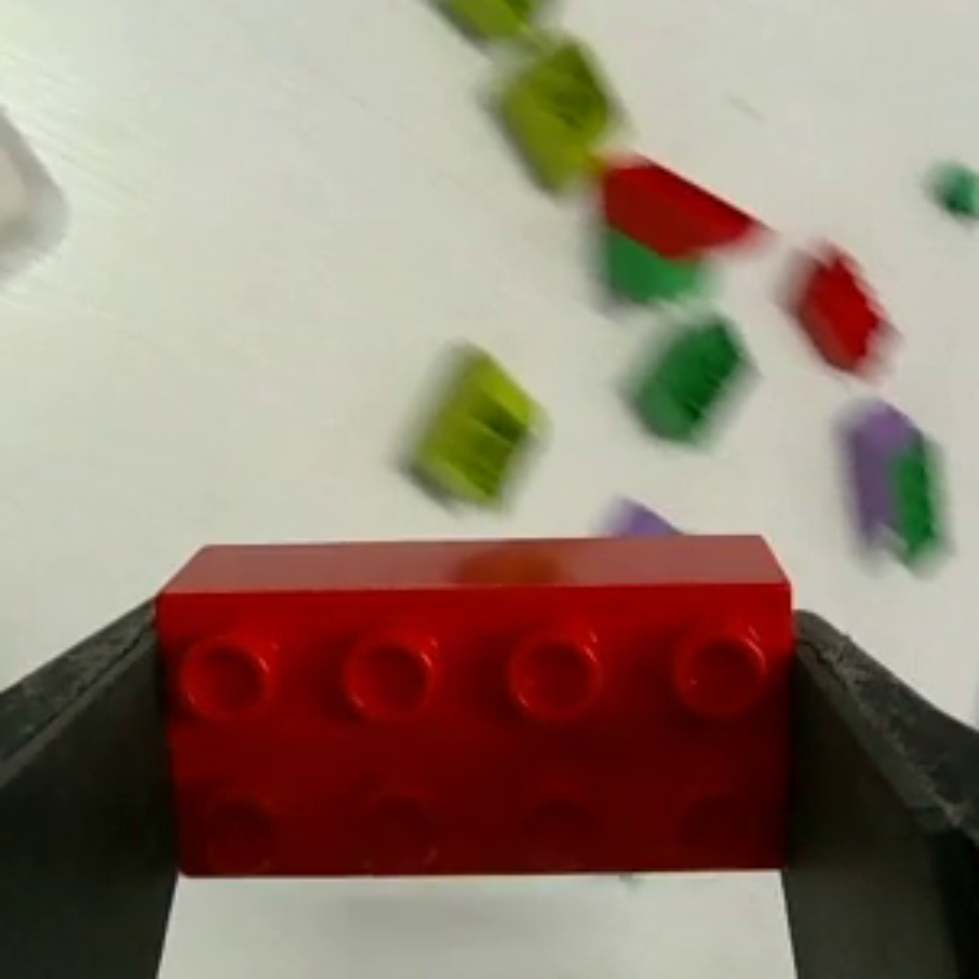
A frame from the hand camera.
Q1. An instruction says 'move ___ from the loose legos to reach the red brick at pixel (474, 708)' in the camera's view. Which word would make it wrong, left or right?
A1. Right.

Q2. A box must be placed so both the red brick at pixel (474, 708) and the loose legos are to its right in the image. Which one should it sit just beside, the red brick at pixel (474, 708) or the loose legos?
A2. The red brick.

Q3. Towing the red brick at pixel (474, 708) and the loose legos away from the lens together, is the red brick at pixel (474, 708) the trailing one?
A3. Yes.

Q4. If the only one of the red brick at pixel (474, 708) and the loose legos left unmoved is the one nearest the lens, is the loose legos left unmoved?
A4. No.

